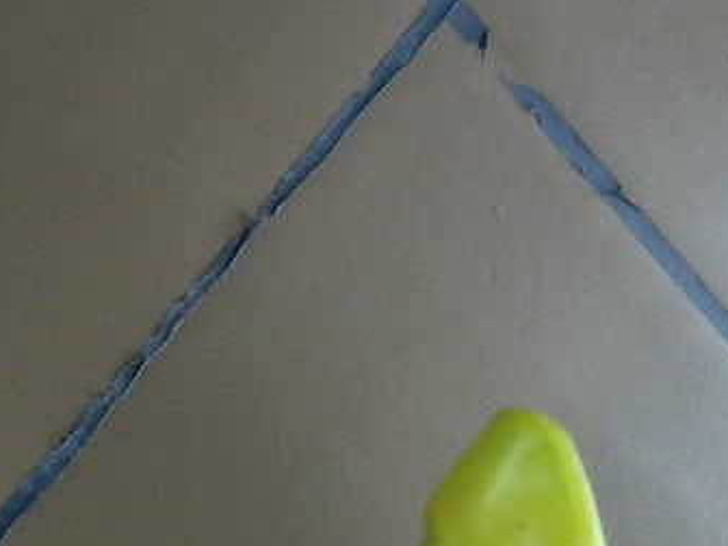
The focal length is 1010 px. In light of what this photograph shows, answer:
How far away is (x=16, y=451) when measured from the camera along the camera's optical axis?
1.124ft

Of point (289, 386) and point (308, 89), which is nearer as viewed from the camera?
point (308, 89)

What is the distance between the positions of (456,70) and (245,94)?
3.21 inches

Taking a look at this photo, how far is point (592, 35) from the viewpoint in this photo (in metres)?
0.389

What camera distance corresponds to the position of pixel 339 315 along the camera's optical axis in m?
0.382

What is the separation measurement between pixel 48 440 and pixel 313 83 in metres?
0.153

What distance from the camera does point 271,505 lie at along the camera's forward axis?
401 mm

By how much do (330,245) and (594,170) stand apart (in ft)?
0.392

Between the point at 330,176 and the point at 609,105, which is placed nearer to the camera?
the point at 330,176

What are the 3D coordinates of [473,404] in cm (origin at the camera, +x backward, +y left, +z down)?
(-42.9, -4.6, 5.5)

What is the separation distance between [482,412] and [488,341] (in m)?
0.034

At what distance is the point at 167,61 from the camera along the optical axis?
31.8 cm

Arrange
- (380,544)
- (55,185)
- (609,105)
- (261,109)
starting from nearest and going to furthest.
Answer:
(55,185)
(261,109)
(609,105)
(380,544)

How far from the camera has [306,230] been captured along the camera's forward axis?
363mm

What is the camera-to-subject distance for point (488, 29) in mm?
367

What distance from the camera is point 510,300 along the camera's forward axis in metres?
0.417

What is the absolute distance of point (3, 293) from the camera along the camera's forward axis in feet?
1.053

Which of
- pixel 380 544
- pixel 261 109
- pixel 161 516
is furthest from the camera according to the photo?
pixel 380 544

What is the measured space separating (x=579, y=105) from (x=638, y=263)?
84 millimetres

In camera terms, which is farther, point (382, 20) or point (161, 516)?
point (161, 516)

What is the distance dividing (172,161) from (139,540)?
0.481 ft

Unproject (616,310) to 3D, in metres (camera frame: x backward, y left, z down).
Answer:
(-0.447, -0.111, 0.017)

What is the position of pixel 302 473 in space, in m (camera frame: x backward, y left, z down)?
(-0.401, 0.025, 0.079)
